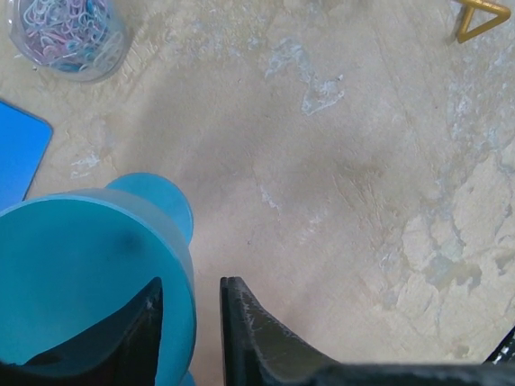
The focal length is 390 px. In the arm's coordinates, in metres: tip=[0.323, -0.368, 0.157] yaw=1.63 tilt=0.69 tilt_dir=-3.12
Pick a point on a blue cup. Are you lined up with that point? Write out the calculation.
Blue cup: pixel (53, 264)
Spot straight below the gripper: (203, 226)
Error right in the picture ≈ -0.065 m
Error up in the picture ≈ 0.002 m
Picture right, in the arm's axes = (cos(yaw), sin(yaw)) = (cos(1.63), sin(1.63)) = (-0.059, 0.998)
Picture up, in the arm's axes = (-sin(yaw), cos(yaw)) = (-0.998, -0.059)
Move = error right × picture right + error up × picture up = -0.065 × (-0.059, 0.998) + 0.002 × (-0.998, -0.059) = (0.002, -0.065) m
Target = tip + move = (0.323, -0.368) + (0.002, -0.065) = (0.325, -0.433) m
Length of the move = √(0.002² + (-0.065)²) = 0.065 m
Lined up (within 0.02 m)? 0.065 ≥ 0.02, so no
